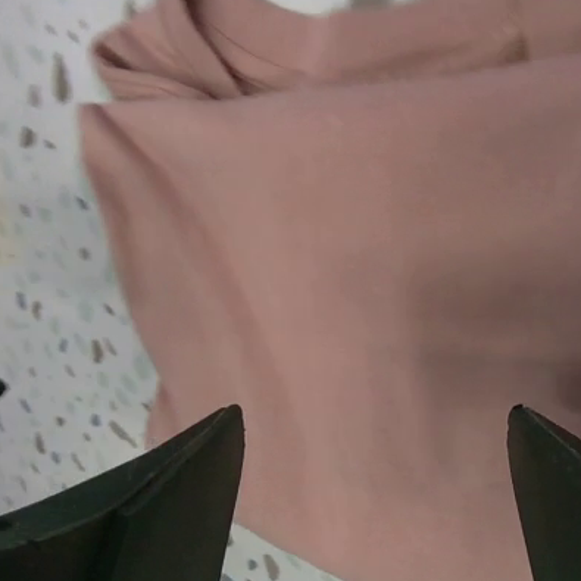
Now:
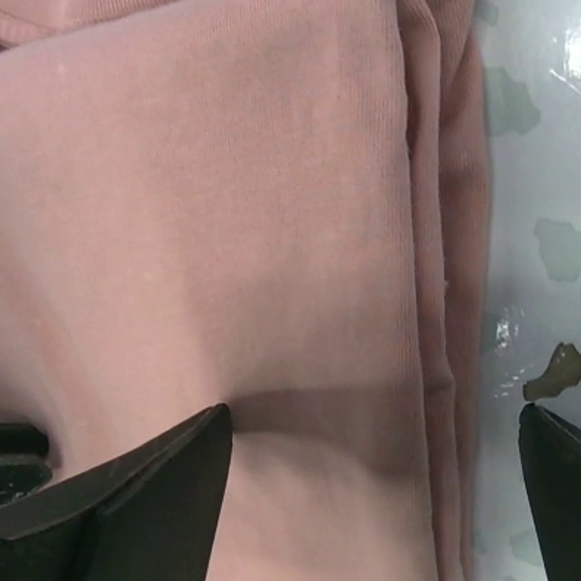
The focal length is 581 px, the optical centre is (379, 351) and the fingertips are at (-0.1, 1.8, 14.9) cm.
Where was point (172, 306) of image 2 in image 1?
[392, 315]
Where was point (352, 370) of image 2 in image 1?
[548, 386]
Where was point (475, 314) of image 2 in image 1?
out of view
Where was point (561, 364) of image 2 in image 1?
out of view
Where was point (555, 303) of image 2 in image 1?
out of view
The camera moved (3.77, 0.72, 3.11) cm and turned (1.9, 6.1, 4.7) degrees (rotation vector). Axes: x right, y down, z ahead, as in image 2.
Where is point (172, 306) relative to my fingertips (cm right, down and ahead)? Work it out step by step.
In image 1: (392, 315)
Lens distortion: small
Without the rotation = (392, 315) rotated by (-1.9, -6.1, -4.7) degrees = (328, 336)
Disparity in x = 328 - 172 = 156 px
Pixels from centre = 328 - 379 = -51 px
Depth = (focal length · move right - pixels from centre · move ahead) / disparity = (581 · 3.77 - (-51) · 3.11) / 156 = (2190.37 - (-158.61)) / 156 = 2348.98 / 156 = 15.1 cm
Right of the camera = (x - centre x) · depth / focal length = (172 - 379) · 15.1 / 581 = -5.4 cm
Down from the camera = (y - centre y) · depth / focal length = (306 - 351) · 15.1 / 581 = -1.2 cm
From the fingertips = (right, down, depth) - fingertips = (-5.4, -1.2, 15.1) - (-0.1, 1.8, 14.9) = (-5.3, -3.0, 0.2) cm
Would closing now pinch that exact spot? no
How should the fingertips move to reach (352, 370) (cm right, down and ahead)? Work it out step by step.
In image 1: (548, 386)
Lens distortion: small
Without the rotation = (548, 386) rotated by (-1.9, -6.1, -4.7) degrees = (486, 393)
Disparity in x = 486 - 352 = 134 px
Pixels from centre = 486 - 379 = 107 px
Depth = (focal length · move right - pixels from centre · move ahead) / disparity = (581 · 3.77 - 107 · 3.11) / 134 = (2190.37 - 332.77) / 134 = 1857.6 / 134 = 13.9 cm
Right of the camera = (x - centre x) · depth / focal length = (352 - 379) · 13.9 / 581 = -0.6 cm
Down from the camera = (y - centre y) · depth / focal length = (370 - 351) · 13.9 / 581 = 0.5 cm
From the fingertips = (right, down, depth) - fingertips = (-0.6, 0.5, 13.9) - (-0.1, 1.8, 14.9) = (-0.5, -1.3, -1.0) cm
Would closing now pinch that exact spot? maybe
